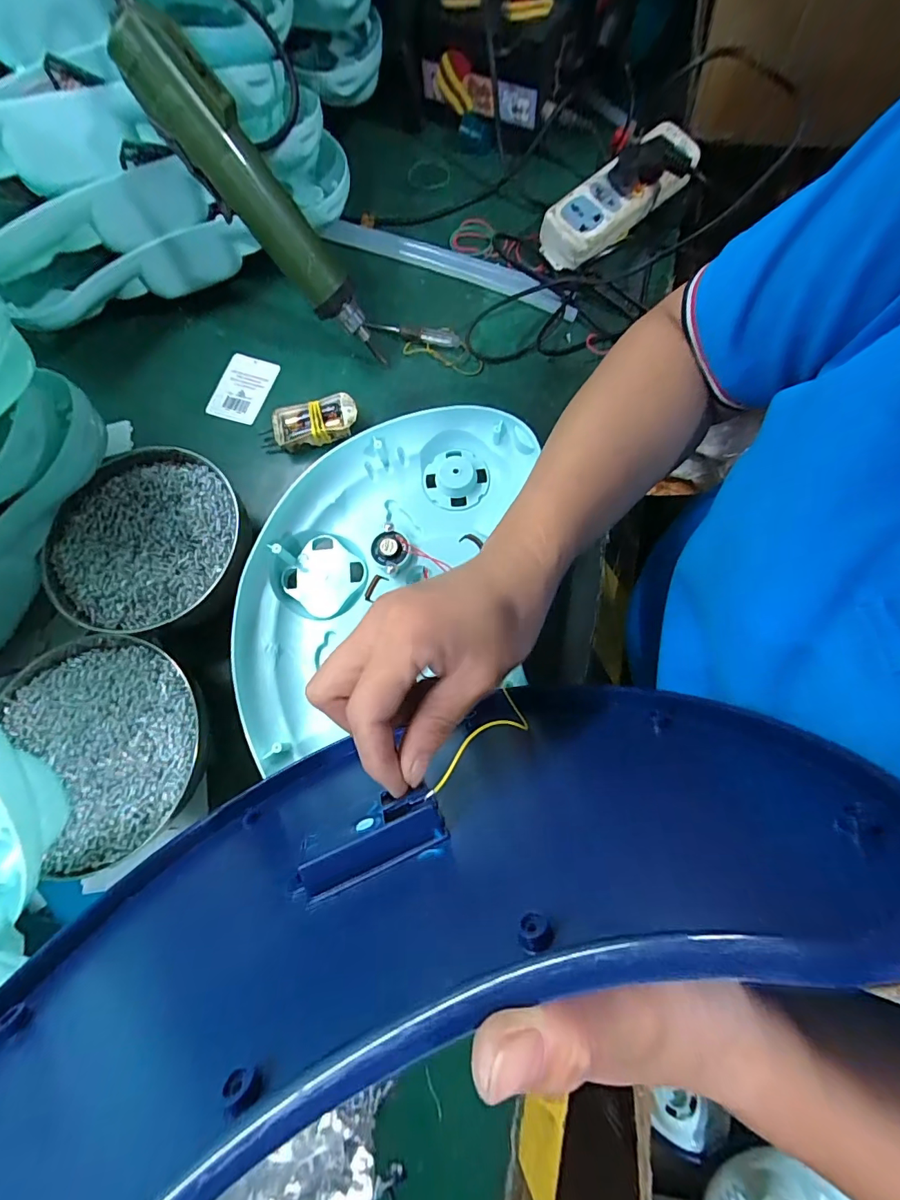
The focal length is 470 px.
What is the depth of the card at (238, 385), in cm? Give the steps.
Edge pixels: (257, 358), (227, 420)
Actual size ≈ 6.6 cm
Apparent size = √((257 − 227)² + (420 − 358)²) = 69 px
Depth = focal length × actual size / apparent size = 470 × 6.6 / 69 = 45.0 cm
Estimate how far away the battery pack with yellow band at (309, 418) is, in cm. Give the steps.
Edge pixels: (272, 435), (358, 412)
Actual size ≈ 8.1 cm
Apparent size = √((358 − 272)² + (435 − 412)²) = 89 px
Depth = focal length × actual size / apparent size = 470 × 8.1 / 89 = 42.8 cm
